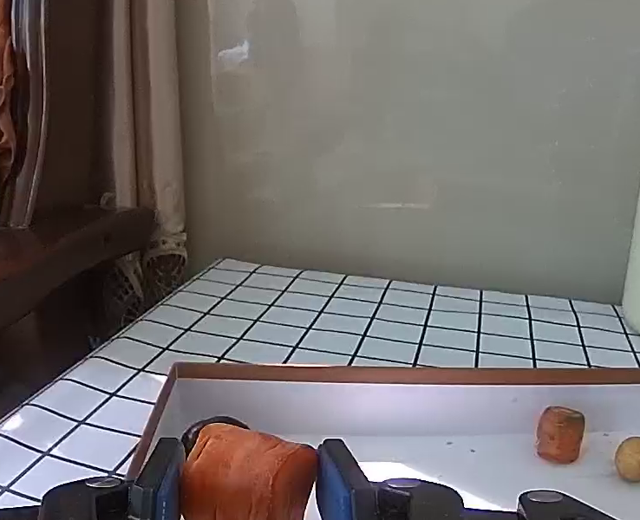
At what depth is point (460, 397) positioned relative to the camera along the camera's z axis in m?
0.369

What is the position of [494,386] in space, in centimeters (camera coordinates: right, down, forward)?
(10.4, 7.3, 36.9)

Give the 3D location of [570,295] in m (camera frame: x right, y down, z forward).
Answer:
(0.265, 0.035, 0.650)

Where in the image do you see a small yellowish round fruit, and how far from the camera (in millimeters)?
(636, 458), 320 millimeters

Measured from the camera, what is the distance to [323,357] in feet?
1.589

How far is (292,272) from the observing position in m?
0.675

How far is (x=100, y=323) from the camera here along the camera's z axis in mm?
651

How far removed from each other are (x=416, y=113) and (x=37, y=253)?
39.1cm

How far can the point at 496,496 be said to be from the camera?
32.0 centimetres

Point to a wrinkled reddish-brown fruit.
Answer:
[249, 487]

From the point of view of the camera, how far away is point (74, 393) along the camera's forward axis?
40.7 centimetres

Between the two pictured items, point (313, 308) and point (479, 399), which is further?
point (313, 308)

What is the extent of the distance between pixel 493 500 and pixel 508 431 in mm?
67

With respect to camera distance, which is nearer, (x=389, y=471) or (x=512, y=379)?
(x=389, y=471)

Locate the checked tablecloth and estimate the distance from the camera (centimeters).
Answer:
(383, 307), 59.2 centimeters

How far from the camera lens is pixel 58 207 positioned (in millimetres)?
593

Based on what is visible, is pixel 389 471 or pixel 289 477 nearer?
pixel 289 477

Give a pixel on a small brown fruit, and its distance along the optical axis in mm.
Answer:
[561,435], 345 mm

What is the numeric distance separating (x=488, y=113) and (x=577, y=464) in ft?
1.270

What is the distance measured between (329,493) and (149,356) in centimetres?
37.9

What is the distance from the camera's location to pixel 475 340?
0.524 meters
